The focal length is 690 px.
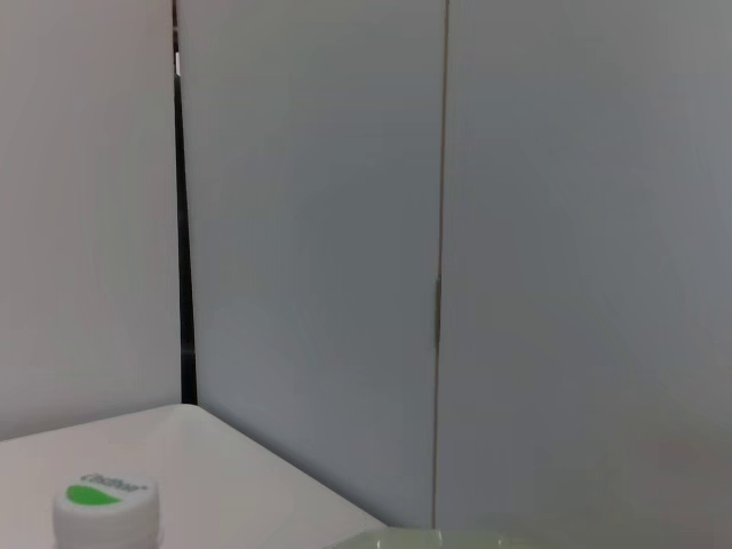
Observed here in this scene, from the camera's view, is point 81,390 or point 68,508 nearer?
point 68,508

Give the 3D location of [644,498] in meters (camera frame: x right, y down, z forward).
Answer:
(0.145, 0.119, 0.375)

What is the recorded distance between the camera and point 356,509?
1.856ft

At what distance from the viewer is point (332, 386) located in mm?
595

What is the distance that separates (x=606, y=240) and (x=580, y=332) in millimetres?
55

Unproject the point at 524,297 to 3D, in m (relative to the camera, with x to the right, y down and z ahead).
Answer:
(0.092, 0.013, 0.421)

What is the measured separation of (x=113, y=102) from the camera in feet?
2.33

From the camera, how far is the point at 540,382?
41.9 centimetres

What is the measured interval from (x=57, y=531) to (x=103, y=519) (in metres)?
0.02

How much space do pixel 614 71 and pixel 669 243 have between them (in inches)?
3.66

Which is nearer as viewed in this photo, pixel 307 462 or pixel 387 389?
pixel 387 389

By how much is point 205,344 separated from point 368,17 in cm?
42.4

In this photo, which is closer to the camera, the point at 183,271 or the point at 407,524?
the point at 407,524

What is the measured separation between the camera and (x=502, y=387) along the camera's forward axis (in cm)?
44.3

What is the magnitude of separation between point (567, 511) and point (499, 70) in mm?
267

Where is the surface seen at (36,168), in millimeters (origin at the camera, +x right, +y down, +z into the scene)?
(-326, -104, 676)

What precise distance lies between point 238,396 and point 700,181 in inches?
20.78

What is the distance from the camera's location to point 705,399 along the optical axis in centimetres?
34.3

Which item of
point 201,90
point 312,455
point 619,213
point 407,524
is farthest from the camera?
point 201,90

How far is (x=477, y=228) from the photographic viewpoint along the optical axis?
1.460ft

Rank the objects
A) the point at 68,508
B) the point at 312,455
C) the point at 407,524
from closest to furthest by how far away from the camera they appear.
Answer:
the point at 68,508 → the point at 407,524 → the point at 312,455

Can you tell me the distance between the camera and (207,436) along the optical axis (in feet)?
2.32

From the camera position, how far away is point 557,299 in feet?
1.32
